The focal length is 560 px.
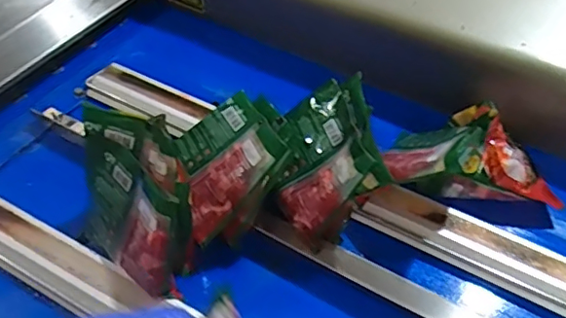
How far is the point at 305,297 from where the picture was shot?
528 mm

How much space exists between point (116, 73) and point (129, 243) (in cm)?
28.0

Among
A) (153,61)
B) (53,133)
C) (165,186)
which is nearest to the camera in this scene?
(165,186)

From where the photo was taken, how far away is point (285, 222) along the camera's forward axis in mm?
561

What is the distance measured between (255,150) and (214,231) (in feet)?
0.283

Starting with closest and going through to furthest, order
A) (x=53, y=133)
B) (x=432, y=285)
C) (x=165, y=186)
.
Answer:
1. (x=165, y=186)
2. (x=432, y=285)
3. (x=53, y=133)

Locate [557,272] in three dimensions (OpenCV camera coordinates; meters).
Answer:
(0.264, 0.109, 0.528)

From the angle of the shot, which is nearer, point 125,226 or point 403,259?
point 125,226

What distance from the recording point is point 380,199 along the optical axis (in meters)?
0.574

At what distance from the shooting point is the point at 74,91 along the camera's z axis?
0.699 meters

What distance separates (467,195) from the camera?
0.586 metres

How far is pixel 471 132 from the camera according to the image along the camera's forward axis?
52.6 cm

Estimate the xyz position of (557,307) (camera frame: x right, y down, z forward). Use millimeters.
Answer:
(260, 141, 521)

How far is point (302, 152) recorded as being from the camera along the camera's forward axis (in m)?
0.558

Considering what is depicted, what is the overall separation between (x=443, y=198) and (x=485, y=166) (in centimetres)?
5.5

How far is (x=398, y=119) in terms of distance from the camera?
0.667 m

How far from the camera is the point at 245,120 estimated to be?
0.561 metres

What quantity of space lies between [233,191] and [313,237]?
92mm

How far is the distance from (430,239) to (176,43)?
1.546 ft

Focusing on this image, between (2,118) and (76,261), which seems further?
(2,118)

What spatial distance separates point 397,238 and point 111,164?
28.8 centimetres

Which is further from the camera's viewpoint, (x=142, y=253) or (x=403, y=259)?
(x=403, y=259)

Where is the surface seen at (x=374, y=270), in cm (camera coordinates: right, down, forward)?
(9.0, 11.0, 54.8)
